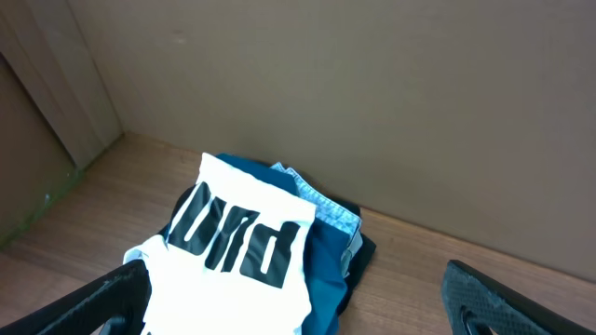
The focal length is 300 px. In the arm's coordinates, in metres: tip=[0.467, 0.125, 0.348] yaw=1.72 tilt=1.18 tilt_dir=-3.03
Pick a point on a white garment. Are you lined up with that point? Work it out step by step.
White garment: at (206, 301)
Where the gripper would land if it went straight down: below the picture
Gap right in the picture ~ -0.070 m
Gap up in the picture ~ 0.065 m
Picture right, in the arm's axes = (cos(yaw), sin(yaw)) = (cos(1.72), sin(1.72)) = (-0.149, 0.989)
Picture up, in the arm's axes = (-sin(yaw), cos(yaw)) = (-0.989, -0.149)
Move = gap right * picture right + gap up * picture up = -0.070 * (-0.149, 0.989) + 0.065 * (-0.989, -0.149) = (-0.054, -0.079) m
Goal = tip + move = (0.467, 0.125) + (-0.054, -0.079) = (0.413, 0.046) m
Distance to move = sqrt((-0.054)**2 + (-0.079)**2) = 0.096 m
Lined up (within 0.02 m)? 0.096 >= 0.02, so no
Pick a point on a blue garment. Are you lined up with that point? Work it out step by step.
Blue garment: at (328, 240)
Where the gripper would land if it went straight down: below the picture
Gap right in the picture ~ 0.067 m
Gap up in the picture ~ 0.154 m
Picture right, in the arm's axes = (cos(yaw), sin(yaw)) = (cos(1.72), sin(1.72)) = (-0.149, 0.989)
Picture up, in the arm's axes = (-sin(yaw), cos(yaw)) = (-0.989, -0.149)
Move = gap right * picture right + gap up * picture up = 0.067 * (-0.149, 0.989) + 0.154 * (-0.989, -0.149) = (-0.162, 0.043) m
Goal = tip + move = (0.467, 0.125) + (-0.162, 0.043) = (0.305, 0.168) m
Distance to move = sqrt((-0.162)**2 + 0.043**2) = 0.168 m
Lined up (within 0.02 m)? 0.168 >= 0.02, so no
